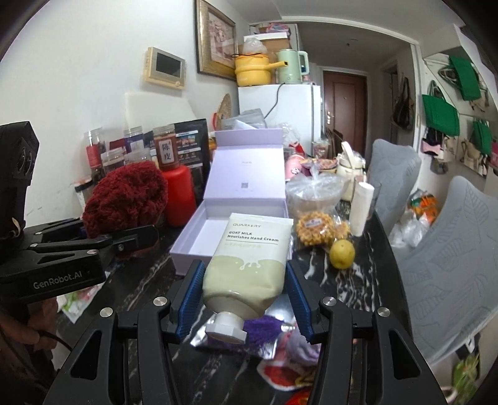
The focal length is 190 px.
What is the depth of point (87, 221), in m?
0.108
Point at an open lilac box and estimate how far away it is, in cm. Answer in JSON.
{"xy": [199, 240], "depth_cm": 45.2}
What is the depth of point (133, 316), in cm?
6.7
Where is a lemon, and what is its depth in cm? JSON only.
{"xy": [342, 254], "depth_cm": 31.7}
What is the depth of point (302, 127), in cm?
103.2
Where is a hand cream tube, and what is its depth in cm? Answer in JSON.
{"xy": [249, 259], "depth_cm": 11.7}
